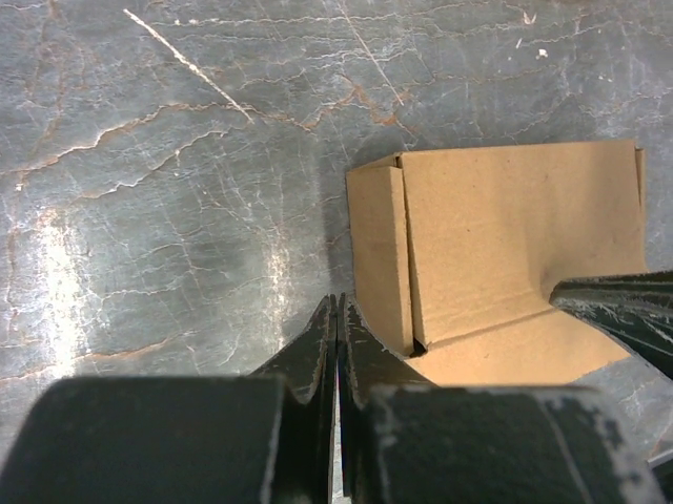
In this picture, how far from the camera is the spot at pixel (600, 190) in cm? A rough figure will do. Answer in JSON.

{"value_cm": 24}

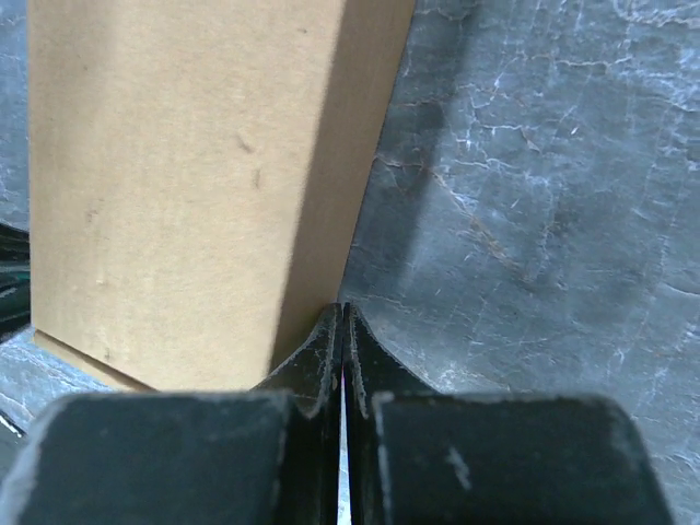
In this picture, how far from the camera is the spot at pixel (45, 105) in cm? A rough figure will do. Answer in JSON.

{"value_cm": 12}

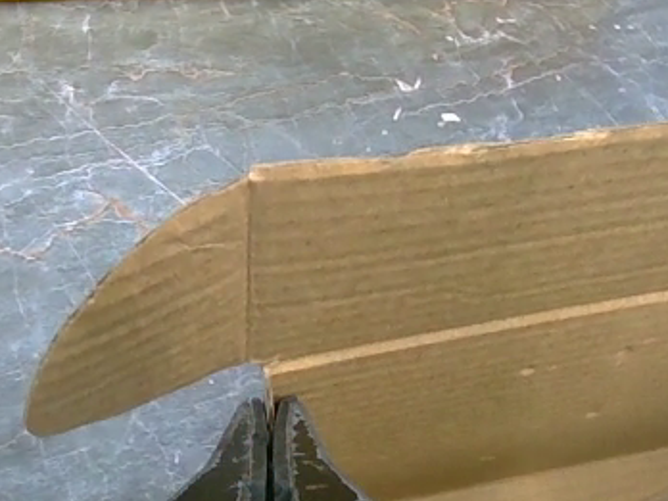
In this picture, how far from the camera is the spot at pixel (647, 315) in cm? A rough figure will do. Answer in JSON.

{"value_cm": 15}

